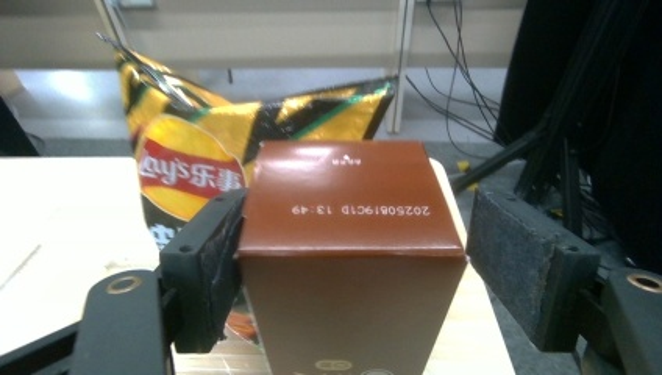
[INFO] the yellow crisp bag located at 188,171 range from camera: 6.2 inches
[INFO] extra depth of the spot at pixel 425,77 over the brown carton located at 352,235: 78.1 inches
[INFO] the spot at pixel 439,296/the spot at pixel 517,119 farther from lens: the spot at pixel 517,119
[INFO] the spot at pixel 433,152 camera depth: 61.0 inches
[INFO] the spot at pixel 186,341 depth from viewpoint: 2.7 inches
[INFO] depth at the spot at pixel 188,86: 6.9 inches
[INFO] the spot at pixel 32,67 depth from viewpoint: 59.8 inches
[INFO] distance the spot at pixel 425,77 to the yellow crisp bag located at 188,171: 83.5 inches
